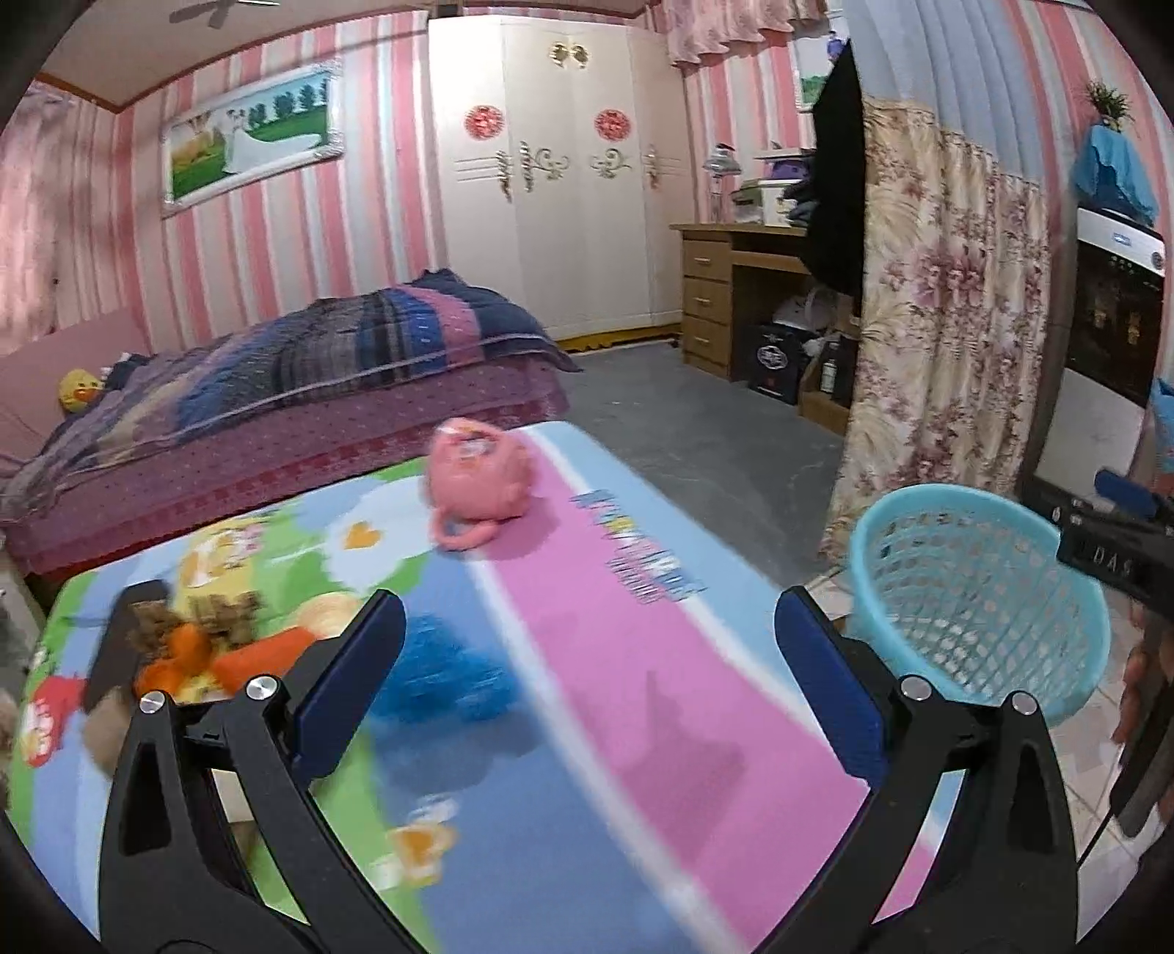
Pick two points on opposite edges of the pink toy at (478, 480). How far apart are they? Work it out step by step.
Real size ≈ 9.6 cm
Opposite edges: (467, 549), (488, 425)
Size in pixels = √((488 − 467)² + (549 − 425)²) = 126 px
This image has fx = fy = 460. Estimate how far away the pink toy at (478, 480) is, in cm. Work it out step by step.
Distance = focal length × real size ÷ size in pixels = 460 × 9.6 ÷ 126 = 35.0 cm
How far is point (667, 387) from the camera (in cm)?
199.9
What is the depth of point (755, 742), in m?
0.182
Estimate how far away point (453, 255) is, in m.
2.100
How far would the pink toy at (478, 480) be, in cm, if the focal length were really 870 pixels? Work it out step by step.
Distance = focal length × real size ÷ size in pixels = 870 × 9.6 ÷ 126 = 66.3 cm
